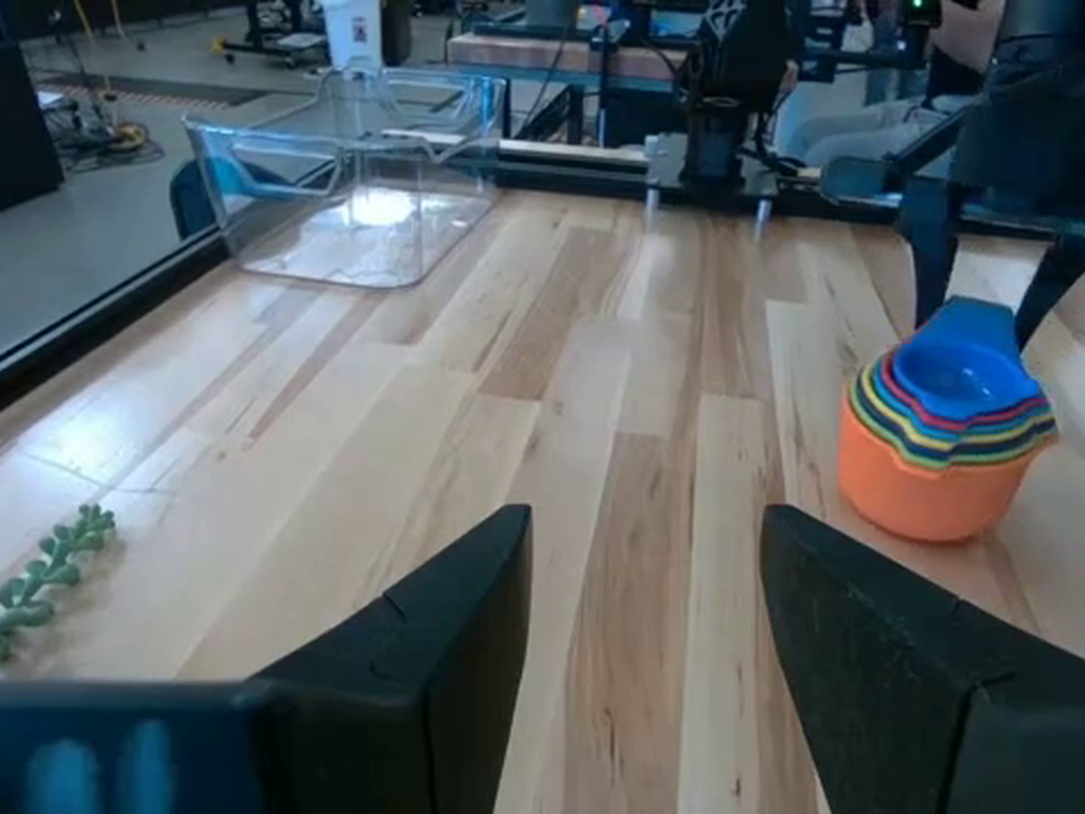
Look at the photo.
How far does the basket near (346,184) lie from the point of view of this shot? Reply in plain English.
The estimated depth of the basket near (346,184) from the camera is 48.7 cm.
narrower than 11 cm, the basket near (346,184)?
no
